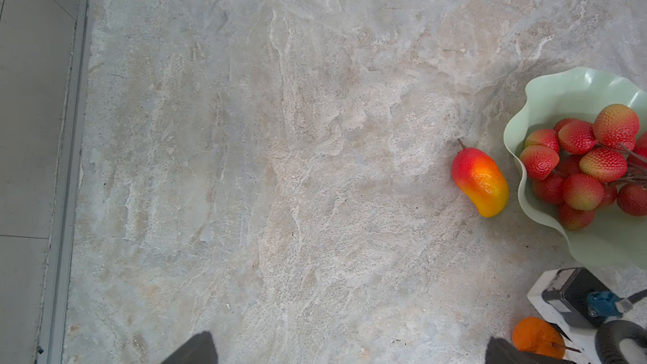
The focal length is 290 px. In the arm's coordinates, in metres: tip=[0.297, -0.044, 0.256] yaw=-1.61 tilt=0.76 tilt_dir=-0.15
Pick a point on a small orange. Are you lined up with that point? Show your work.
Small orange: at (534, 337)
Going straight down, the gripper lands at: (335, 282)
Offset right in the image: about 0.220 m
Offset up in the image: about -0.055 m
Image right, in the arm's axes = (cos(yaw), sin(yaw)) = (cos(-1.61), sin(-1.61)) = (-0.039, -0.999)
Image up, in the arm's axes = (-sin(yaw), cos(yaw)) = (0.999, -0.039)
Move = offset right * image right + offset up * image up = 0.220 * (-0.039, -0.999) + (-0.055) * (0.999, -0.039) = (-0.064, -0.218) m
Goal = tip + move = (0.297, -0.044) + (-0.064, -0.218) = (0.233, -0.262) m
Distance to move = sqrt((-0.064)^2 + (-0.218)^2) = 0.227 m
Lined up (within 0.02 m)? 0.227 >= 0.02, so no
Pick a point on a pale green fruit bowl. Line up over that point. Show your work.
Pale green fruit bowl: at (621, 240)
Going straight down, the gripper lands at: (335, 282)
Offset right in the image: about 0.353 m
Offset up in the image: about 0.043 m
Image right, in the arm's axes = (cos(yaw), sin(yaw)) = (cos(-1.61), sin(-1.61)) = (-0.039, -0.999)
Image up, in the arm's axes = (-sin(yaw), cos(yaw)) = (0.999, -0.039)
Move = offset right * image right + offset up * image up = 0.353 * (-0.039, -0.999) + 0.043 * (0.999, -0.039) = (0.029, -0.354) m
Goal = tip + move = (0.297, -0.044) + (0.029, -0.354) = (0.326, -0.398) m
Distance to move = sqrt(0.029^2 + (-0.354)^2) = 0.355 m
Lined up already (within 0.02 m)? 0.355 >= 0.02, so no
